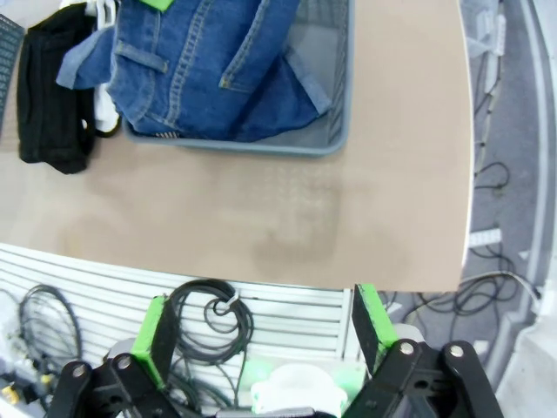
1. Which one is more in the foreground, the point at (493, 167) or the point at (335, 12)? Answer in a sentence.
I'd say the point at (335, 12).
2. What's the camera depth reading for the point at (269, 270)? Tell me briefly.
Maybe 0.41 m.
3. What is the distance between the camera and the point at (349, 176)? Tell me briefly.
Approximately 0.39 m.
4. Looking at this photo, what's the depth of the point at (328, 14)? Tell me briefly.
Approximately 0.37 m.
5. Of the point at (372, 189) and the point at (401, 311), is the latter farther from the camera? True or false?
true
